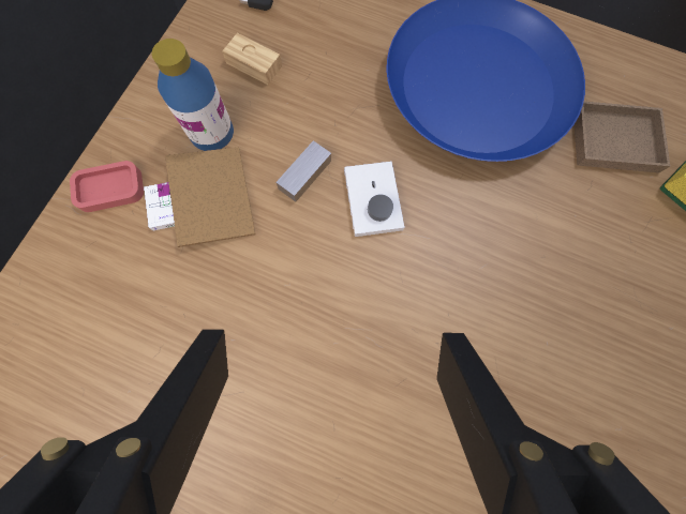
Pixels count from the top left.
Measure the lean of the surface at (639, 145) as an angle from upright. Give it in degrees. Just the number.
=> 90
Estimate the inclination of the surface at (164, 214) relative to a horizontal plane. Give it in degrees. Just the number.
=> 0
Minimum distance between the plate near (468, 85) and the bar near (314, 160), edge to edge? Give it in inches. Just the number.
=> 3.6
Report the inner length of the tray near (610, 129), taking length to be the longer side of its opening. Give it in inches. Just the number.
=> 3.7
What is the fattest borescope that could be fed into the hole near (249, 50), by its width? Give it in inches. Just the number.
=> 0.6
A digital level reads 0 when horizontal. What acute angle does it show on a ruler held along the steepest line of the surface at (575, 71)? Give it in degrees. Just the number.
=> 52
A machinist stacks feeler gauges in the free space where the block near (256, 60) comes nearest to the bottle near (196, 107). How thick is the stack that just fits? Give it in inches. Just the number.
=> 2.5
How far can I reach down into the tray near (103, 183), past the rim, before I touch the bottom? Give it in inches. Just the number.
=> 0.3
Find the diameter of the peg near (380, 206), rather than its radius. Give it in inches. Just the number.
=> 1.1
